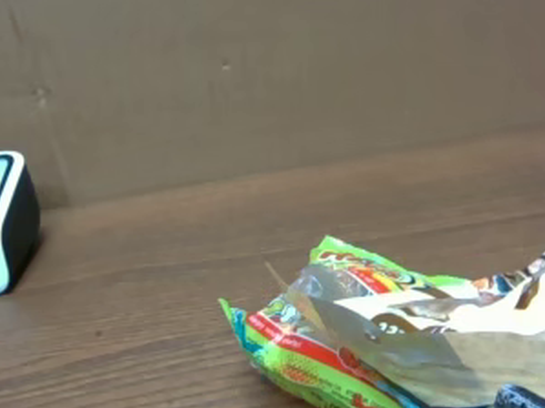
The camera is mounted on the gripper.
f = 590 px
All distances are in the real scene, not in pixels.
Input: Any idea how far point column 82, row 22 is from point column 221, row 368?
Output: 365 millimetres.
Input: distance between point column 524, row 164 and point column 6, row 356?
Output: 469 millimetres.
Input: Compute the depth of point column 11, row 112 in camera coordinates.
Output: 581 millimetres.
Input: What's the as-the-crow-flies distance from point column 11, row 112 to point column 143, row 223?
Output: 184 millimetres.
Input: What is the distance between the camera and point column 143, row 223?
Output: 562 millimetres.
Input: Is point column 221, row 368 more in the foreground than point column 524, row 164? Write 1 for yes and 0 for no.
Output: 1
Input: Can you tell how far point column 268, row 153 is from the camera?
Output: 626 millimetres.
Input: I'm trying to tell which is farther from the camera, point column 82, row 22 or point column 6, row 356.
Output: Point column 82, row 22.
